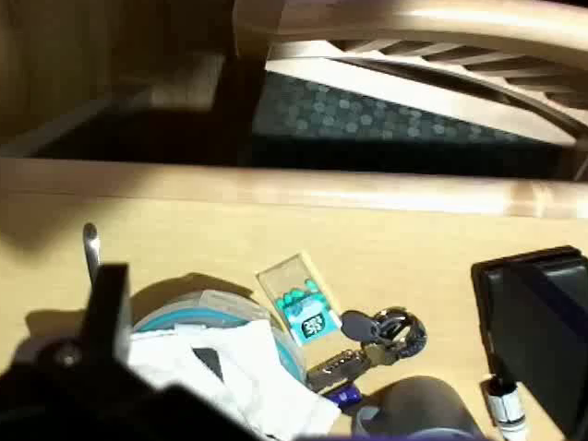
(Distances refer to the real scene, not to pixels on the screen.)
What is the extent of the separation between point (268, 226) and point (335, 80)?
13.03 inches

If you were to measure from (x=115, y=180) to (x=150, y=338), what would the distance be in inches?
5.78

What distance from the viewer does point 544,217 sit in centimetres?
57.1

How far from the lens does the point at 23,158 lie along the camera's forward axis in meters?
0.619

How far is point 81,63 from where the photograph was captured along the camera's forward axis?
4.110 feet

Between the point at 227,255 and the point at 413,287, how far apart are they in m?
0.156

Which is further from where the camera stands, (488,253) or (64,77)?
(64,77)

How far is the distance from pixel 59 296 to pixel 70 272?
0.028 m

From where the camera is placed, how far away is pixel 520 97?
801mm

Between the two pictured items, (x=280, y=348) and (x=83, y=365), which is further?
(x=280, y=348)

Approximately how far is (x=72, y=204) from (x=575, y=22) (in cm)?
39.7

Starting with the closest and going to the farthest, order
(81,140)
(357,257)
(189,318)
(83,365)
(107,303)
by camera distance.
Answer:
(83,365), (107,303), (189,318), (357,257), (81,140)

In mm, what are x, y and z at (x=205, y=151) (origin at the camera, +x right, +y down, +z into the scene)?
(-172, -133, 1299)

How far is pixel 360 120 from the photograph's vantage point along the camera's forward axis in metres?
0.860

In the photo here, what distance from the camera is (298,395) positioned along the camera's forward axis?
1.723 ft

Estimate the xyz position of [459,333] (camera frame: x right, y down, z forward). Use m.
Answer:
(0.135, 0.095, 0.599)

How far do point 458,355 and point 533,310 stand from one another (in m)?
0.472

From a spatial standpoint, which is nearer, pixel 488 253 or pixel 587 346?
pixel 587 346

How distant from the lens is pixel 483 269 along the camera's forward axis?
582 millimetres

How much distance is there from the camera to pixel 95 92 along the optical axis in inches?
49.93

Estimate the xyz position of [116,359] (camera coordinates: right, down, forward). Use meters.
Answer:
(-0.032, 0.025, 0.120)

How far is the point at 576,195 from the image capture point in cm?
57.5

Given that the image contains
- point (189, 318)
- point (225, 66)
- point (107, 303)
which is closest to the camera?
point (107, 303)
